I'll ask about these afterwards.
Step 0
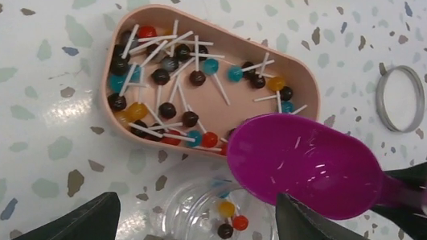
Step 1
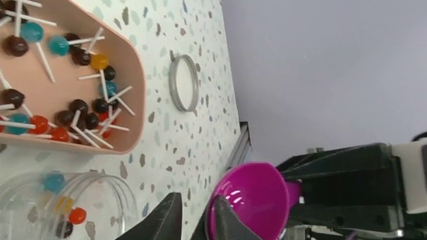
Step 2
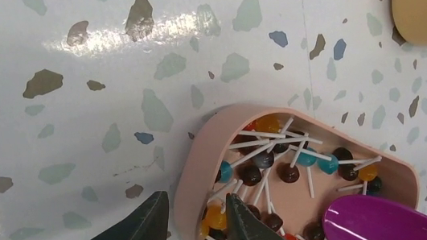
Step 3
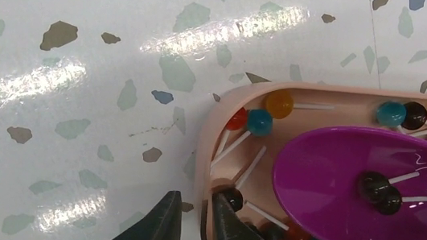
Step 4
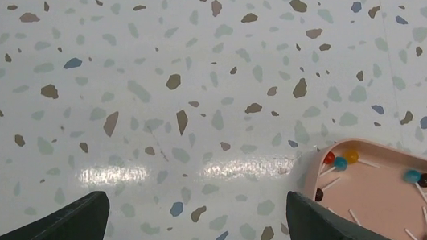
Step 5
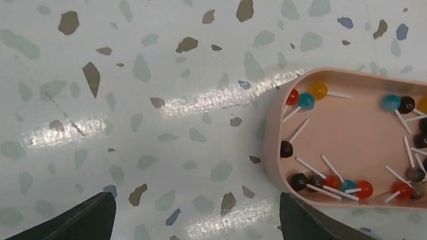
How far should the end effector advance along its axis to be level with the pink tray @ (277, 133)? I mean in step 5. around 8.2 cm
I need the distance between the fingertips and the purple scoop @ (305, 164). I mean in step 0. around 10.4 cm
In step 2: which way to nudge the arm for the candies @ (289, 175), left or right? right
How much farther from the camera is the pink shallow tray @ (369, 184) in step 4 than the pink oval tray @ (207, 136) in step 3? 17.7 cm
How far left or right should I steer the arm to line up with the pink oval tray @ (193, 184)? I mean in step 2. left: 0.2 cm
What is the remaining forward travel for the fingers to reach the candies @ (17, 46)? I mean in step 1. around 10.5 cm
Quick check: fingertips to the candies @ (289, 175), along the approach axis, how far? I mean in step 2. around 4.6 cm
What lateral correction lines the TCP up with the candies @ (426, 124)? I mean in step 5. right: 19.8 cm
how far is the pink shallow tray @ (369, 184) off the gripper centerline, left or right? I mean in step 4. right: 17.5 cm
